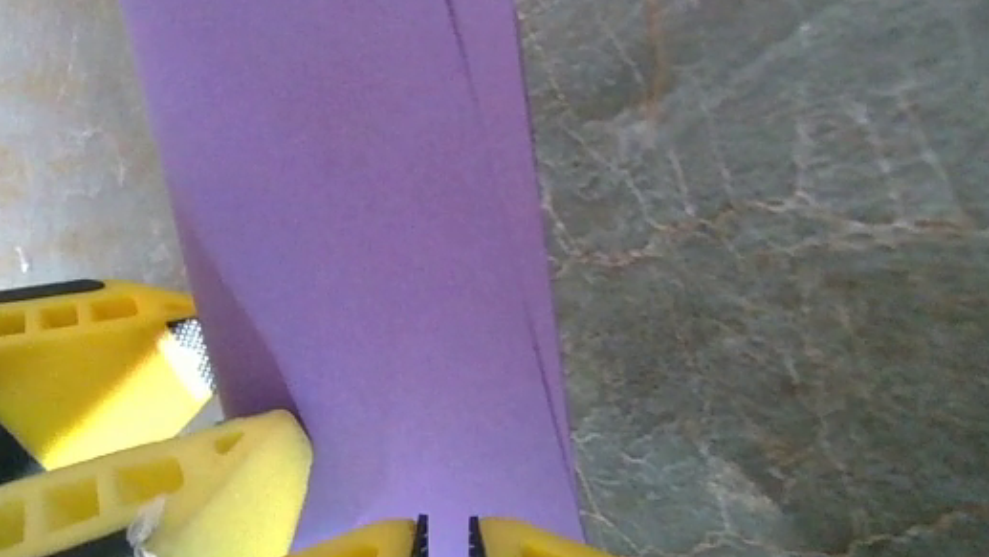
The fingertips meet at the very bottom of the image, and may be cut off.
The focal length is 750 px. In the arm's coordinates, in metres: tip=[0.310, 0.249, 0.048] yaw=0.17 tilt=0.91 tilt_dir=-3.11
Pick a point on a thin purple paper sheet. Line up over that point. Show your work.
Thin purple paper sheet: pixel (331, 173)
Spot straight below the gripper: (608, 469)
Gap right in the picture ≈ -0.059 m
Gap up in the picture ≈ 0.036 m
Picture right, in the arm's axes = (cos(yaw), sin(yaw)) = (cos(0.17), sin(0.17)) = (0.986, 0.169)
Picture up, in the arm's axes = (-sin(yaw), cos(yaw)) = (-0.169, 0.986)
Move = gap right * picture right + gap up * picture up = -0.059 * (0.986, 0.169) + 0.036 * (-0.169, 0.986) = (-0.064, 0.026) m
Goal = tip + move = (0.310, 0.249) + (-0.064, 0.026) = (0.246, 0.275) m
Distance to move = sqrt((-0.064)^2 + 0.026^2) = 0.069 m
Lined up to begin with (within 0.02 m)? 0.069 >= 0.02, so no
